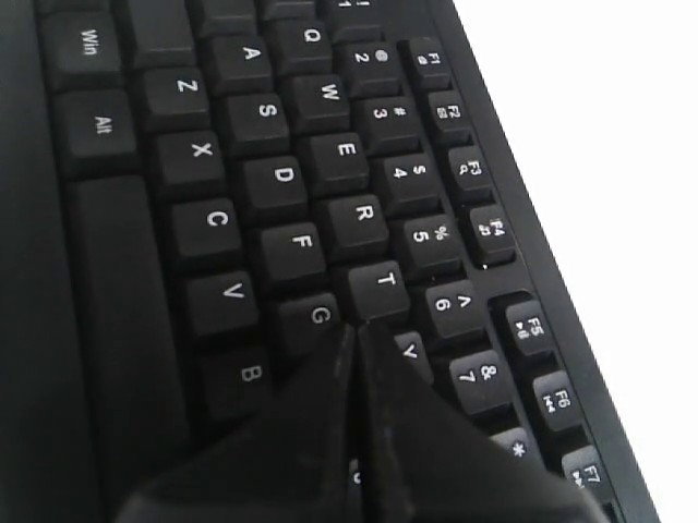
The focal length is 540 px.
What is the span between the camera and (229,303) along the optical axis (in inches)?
4.90

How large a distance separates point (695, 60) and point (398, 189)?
185 mm

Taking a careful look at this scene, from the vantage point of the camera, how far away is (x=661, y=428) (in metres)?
0.176

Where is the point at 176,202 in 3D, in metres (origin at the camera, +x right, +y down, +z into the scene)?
(-0.042, -0.009, 0.131)

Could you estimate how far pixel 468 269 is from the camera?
14.8cm

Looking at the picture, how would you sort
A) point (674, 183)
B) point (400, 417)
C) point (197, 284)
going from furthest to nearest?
point (674, 183) > point (197, 284) > point (400, 417)

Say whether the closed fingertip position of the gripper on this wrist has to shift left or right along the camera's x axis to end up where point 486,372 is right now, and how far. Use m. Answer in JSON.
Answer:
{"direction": "right", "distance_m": 0.033}

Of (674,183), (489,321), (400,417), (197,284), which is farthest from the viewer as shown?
(674,183)

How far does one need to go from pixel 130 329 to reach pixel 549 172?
0.151 m

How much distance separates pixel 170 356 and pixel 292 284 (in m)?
0.032

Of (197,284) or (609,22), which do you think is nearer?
(197,284)

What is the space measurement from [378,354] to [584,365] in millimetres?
77

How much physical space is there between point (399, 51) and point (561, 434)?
0.117 meters

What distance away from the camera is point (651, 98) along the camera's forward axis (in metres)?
0.227

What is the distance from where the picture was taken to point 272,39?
153 millimetres

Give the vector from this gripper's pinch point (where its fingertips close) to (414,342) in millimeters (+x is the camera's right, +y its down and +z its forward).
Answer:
(15, -8, 13)

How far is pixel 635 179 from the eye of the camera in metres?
0.209

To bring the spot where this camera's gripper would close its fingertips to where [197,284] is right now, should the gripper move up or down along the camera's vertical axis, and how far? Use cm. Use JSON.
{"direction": "up", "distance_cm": 2.3}

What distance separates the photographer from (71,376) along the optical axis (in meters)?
0.114

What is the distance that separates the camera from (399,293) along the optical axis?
0.137m

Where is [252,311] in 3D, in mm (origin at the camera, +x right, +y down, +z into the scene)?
(-22, 17, 125)

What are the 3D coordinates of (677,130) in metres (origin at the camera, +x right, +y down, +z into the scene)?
(0.137, -0.045, 0.225)

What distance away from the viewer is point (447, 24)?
0.576 ft

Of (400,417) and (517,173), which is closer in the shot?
(400,417)

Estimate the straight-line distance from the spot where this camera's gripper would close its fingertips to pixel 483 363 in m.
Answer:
0.037

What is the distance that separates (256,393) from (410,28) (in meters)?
0.119
